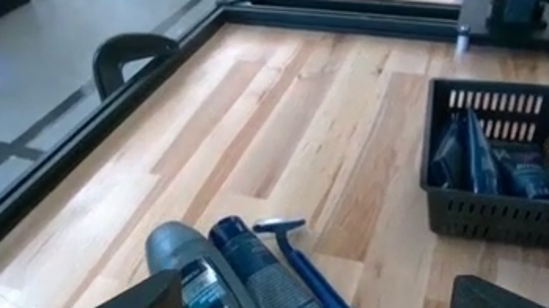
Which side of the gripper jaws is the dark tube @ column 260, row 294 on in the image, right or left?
Left.

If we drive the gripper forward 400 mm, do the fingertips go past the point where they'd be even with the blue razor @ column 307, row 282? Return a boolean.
True

